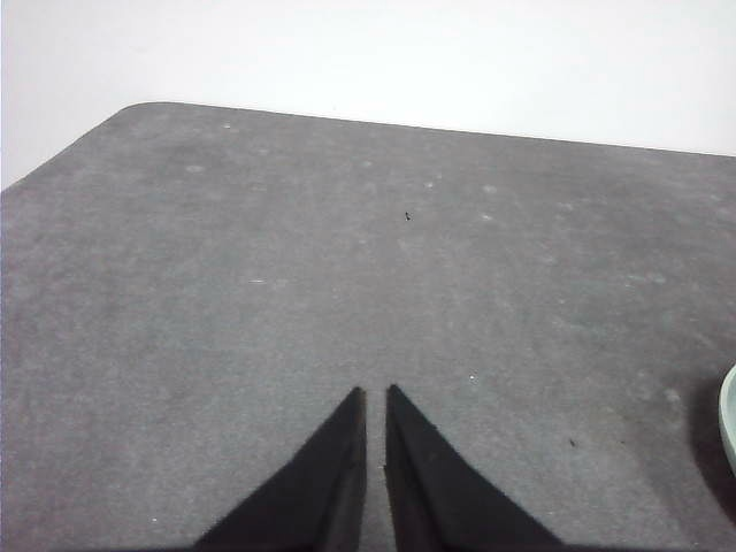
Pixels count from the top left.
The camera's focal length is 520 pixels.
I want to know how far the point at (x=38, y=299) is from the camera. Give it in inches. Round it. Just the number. 13
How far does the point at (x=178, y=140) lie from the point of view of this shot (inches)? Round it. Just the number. 23
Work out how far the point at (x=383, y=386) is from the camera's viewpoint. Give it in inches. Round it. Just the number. 12
